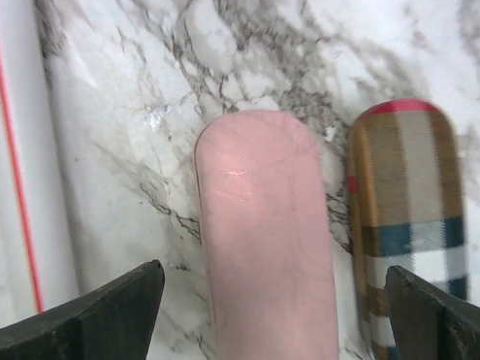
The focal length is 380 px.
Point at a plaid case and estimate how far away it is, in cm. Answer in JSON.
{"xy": [405, 198], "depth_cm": 19.9}
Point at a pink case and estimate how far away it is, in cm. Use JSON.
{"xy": [263, 207], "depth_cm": 17.7}
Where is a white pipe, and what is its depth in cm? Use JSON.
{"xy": [17, 132], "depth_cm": 15.1}
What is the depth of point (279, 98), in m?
0.212
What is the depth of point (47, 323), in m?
0.089
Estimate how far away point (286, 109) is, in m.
0.214
